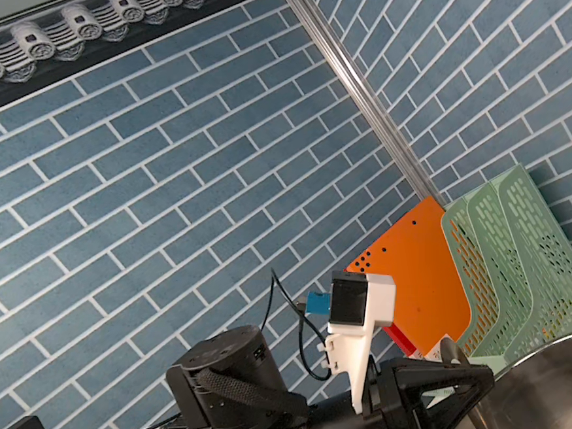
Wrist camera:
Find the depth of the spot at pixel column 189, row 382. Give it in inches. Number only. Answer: 13
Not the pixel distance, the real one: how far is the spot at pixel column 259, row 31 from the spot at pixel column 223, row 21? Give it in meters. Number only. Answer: 0.07
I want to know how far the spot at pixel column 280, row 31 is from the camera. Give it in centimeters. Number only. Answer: 98
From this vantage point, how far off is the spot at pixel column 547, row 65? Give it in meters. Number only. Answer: 0.63
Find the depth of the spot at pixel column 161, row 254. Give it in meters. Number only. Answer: 0.84
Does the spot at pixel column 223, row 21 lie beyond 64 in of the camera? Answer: no
